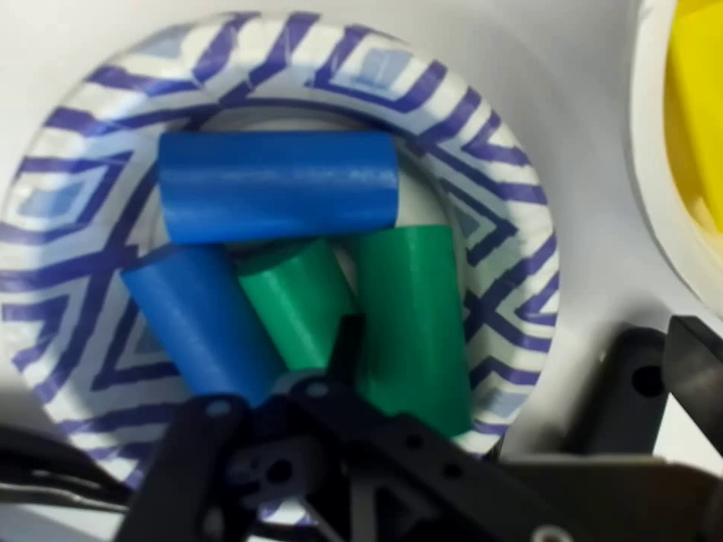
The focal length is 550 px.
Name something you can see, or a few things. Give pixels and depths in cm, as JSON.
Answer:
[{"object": "longer green cylinder", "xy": [414, 316], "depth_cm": 15.4}, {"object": "blue-and-white patterned bowl", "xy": [512, 189], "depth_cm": 14.2}, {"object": "shorter green cylinder", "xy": [294, 296], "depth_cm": 15.6}]

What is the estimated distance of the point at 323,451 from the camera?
0.108 m

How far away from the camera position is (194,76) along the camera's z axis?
0.420 feet

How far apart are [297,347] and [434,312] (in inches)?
1.60

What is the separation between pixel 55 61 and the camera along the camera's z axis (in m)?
0.167

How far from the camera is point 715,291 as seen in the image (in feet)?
0.429

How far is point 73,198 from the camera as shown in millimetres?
145

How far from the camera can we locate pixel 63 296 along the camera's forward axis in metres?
0.155

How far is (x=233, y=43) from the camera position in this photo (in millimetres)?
124

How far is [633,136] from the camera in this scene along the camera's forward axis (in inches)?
4.59

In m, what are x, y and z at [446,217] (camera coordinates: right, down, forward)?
(0.028, -0.017, 0.175)

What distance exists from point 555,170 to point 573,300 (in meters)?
0.049

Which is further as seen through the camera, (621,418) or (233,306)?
(621,418)

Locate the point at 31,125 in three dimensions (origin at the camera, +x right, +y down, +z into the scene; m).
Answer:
(-0.097, -0.043, 0.173)

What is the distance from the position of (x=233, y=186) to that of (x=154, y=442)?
79 millimetres

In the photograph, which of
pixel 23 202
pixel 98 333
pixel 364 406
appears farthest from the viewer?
pixel 98 333

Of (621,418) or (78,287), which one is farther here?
(621,418)

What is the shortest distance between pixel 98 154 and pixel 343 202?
6.0 cm
